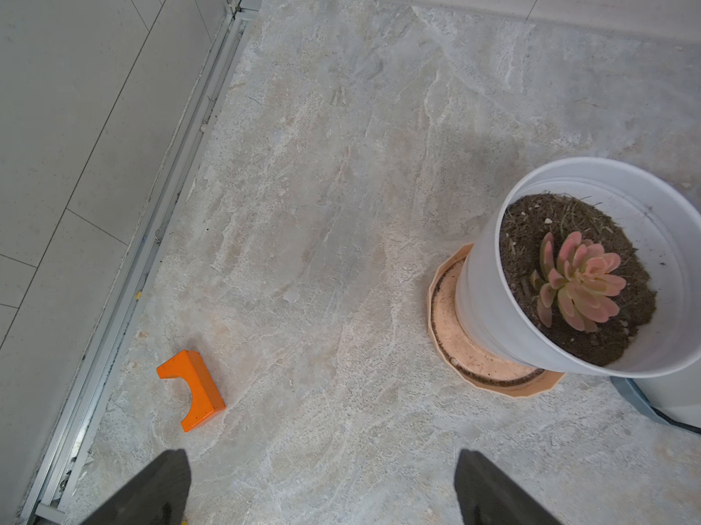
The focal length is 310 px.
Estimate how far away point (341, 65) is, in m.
0.379
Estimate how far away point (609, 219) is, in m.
0.222
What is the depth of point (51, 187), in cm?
27.5
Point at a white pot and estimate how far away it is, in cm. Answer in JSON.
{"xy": [666, 228], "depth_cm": 20.0}
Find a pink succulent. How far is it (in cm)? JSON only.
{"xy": [583, 283], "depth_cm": 19.9}
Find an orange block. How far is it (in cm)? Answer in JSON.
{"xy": [186, 366], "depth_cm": 26.7}
